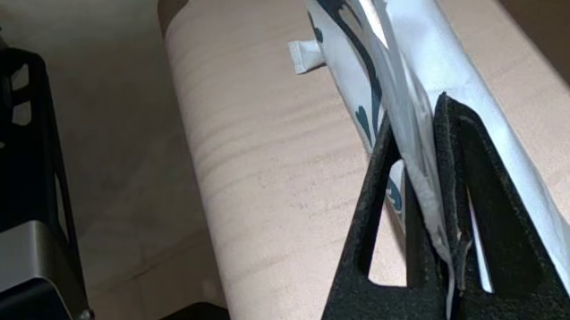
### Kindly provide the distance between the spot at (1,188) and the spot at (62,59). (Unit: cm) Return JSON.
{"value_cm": 130.5}

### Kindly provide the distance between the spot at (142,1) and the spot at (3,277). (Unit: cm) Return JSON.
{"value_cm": 142.0}

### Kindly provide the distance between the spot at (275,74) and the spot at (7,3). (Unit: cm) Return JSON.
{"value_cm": 189.9}

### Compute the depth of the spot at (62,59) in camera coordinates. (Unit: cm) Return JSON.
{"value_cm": 174.0}

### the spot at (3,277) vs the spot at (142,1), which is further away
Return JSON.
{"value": "spot at (142,1)"}

